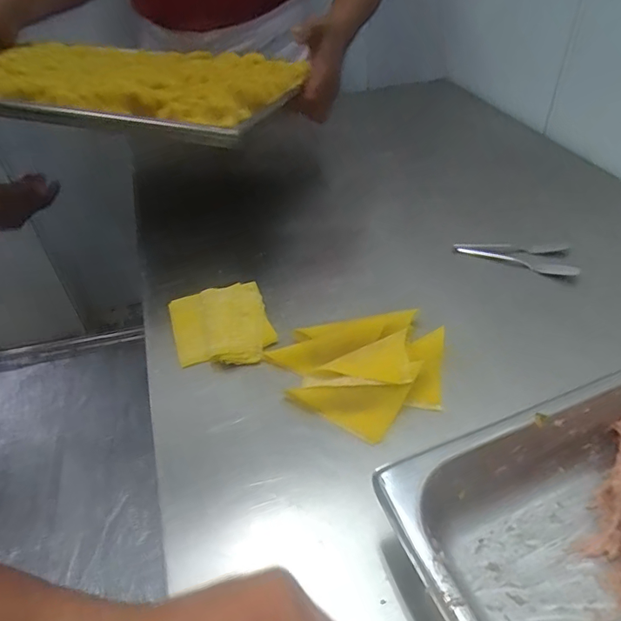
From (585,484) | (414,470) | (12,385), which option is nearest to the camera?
(414,470)

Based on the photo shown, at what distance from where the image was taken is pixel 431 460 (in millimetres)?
325

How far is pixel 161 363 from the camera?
0.479 m

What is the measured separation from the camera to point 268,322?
50.7 cm

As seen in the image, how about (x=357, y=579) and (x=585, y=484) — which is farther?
(x=585, y=484)

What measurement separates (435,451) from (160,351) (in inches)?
11.38

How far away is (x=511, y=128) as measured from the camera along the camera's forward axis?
36.17 inches

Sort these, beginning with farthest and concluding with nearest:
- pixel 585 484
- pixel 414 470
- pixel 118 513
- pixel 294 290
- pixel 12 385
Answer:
pixel 12 385 > pixel 118 513 > pixel 294 290 > pixel 585 484 > pixel 414 470

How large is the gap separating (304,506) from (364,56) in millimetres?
1136

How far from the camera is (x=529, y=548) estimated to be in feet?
1.118

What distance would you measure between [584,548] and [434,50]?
128.3 cm

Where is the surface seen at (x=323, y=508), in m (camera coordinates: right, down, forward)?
(0.010, 0.149, 0.370)

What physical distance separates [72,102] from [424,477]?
552mm

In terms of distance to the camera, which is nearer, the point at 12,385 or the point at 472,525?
the point at 472,525

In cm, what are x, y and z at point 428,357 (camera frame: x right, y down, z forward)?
(10.7, 4.2, 44.5)

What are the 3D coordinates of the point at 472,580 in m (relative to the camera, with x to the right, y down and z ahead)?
(0.106, 0.177, 0.323)

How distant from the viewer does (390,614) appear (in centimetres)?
31.4

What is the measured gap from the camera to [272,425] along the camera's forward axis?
1.398ft

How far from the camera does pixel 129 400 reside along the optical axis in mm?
794

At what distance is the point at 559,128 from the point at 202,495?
2.840 ft

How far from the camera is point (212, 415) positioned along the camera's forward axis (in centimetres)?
44.0

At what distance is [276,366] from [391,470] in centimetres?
17.8

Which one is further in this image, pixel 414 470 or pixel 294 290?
pixel 294 290
